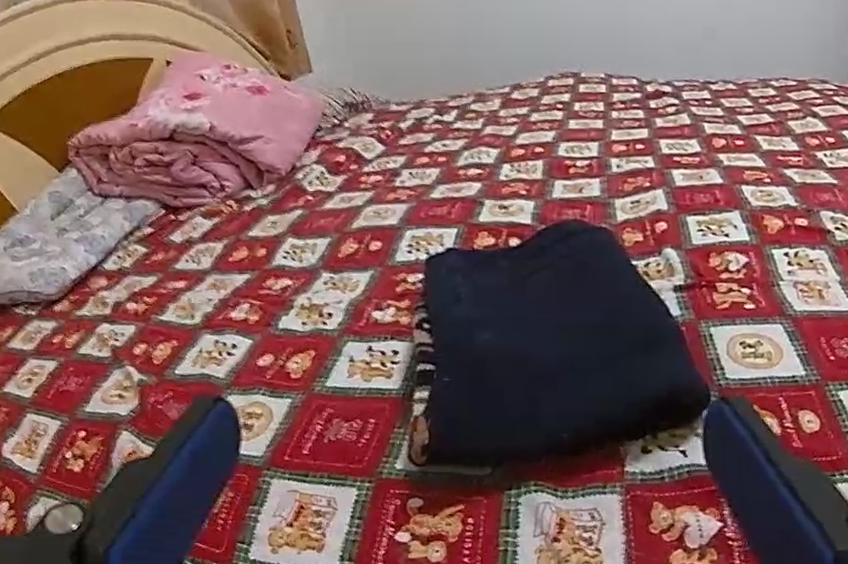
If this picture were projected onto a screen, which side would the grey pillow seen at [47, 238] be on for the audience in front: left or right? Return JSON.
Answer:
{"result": "left"}
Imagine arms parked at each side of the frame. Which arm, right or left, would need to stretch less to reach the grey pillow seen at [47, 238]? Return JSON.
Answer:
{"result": "left"}
